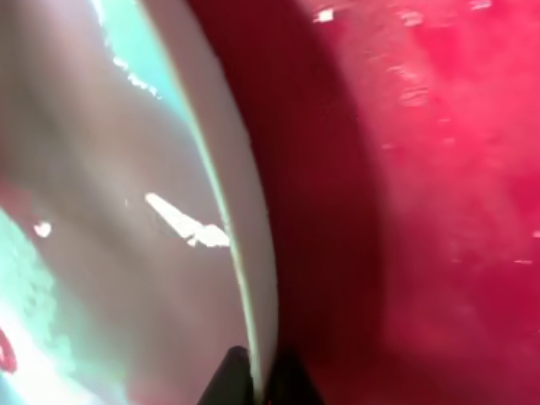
### Distance from the spot at [187, 83] to the spot at [417, 226]? Use cm. Just the number.
4.6

### Let me know whether the spot at [510, 93] is farther from the camera than 3cm.
yes

### Find the distance between the spot at [508, 280] and the camera. Use cm. Just the number.
7.0

### dist the spot at [332, 359] to the spot at [508, 280]? Use cm. Just the number.
3.7

### Is it more than 4cm from the camera to the spot at [187, 83]?
yes

### Is the spot at [417, 226] less than 10cm out from the lens?
yes

